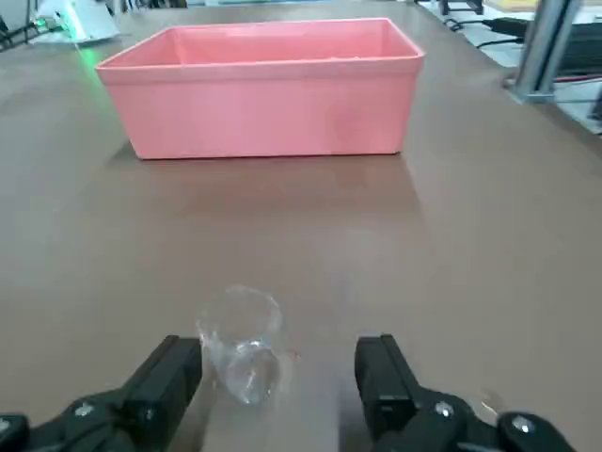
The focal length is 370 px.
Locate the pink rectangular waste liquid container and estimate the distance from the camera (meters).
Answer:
[264,89], 0.354 meters

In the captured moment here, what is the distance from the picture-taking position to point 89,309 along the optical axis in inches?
9.61

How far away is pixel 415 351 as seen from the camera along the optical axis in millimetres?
210

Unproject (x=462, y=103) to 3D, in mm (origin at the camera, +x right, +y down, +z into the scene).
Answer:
(231, -185, 527)

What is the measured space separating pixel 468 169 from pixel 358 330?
236 mm

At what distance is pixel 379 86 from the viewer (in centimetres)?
34.9

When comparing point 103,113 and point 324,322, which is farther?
point 103,113

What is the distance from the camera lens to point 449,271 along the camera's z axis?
260 mm

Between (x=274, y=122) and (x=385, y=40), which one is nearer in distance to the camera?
(x=274, y=122)

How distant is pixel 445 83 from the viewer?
603mm

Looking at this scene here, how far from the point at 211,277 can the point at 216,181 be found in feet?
0.459

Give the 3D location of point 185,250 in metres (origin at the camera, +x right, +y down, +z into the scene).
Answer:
(-0.094, 0.016, 0.290)

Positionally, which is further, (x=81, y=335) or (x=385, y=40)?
(x=385, y=40)

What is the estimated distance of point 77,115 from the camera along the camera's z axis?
0.547 m

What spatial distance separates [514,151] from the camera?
403mm

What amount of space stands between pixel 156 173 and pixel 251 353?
0.258m

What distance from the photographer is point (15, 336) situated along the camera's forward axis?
0.750 feet

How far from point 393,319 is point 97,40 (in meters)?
1.155
